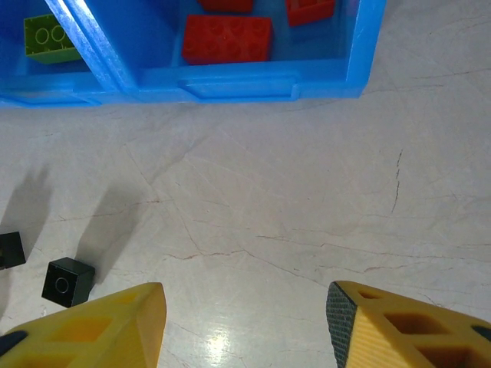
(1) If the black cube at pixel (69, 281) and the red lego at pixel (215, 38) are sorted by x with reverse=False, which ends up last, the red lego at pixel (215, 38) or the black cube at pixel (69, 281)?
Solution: The red lego.
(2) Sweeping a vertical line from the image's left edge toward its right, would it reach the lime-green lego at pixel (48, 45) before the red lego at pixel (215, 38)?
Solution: Yes.
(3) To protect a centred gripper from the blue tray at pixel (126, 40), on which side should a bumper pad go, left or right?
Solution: Left.
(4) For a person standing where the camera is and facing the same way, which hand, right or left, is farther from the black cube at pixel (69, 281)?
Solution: Right.
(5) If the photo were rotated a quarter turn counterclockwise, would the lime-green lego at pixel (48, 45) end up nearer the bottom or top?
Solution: Bottom.
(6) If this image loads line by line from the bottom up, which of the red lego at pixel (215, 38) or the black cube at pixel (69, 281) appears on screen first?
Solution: The black cube.
